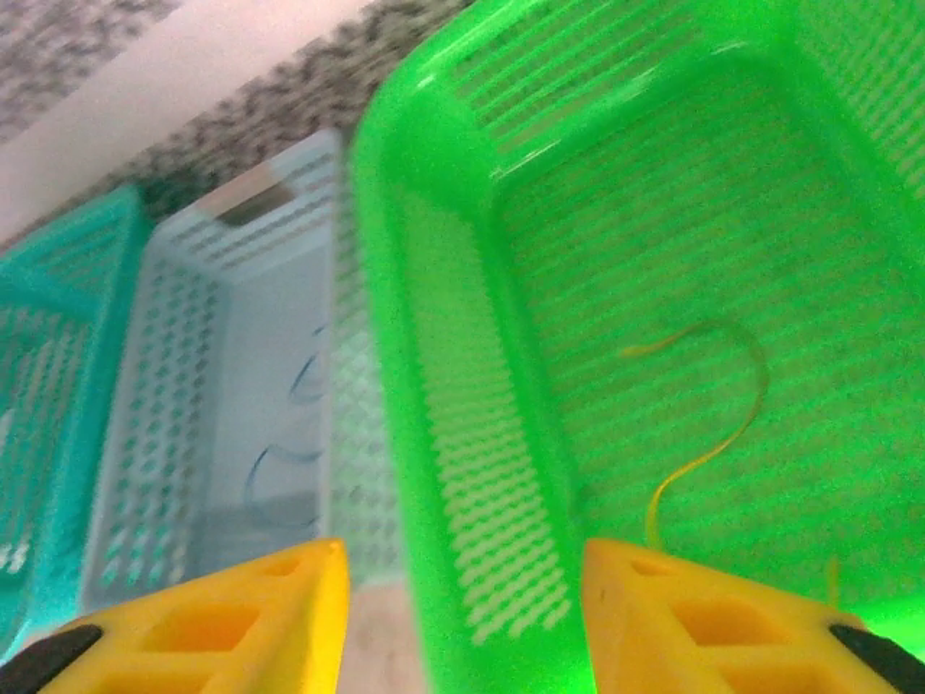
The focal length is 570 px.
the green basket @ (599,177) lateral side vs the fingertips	right
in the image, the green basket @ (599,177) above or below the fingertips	above
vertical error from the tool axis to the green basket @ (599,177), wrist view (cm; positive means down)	-2
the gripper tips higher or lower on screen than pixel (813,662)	higher
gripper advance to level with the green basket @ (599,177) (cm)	29
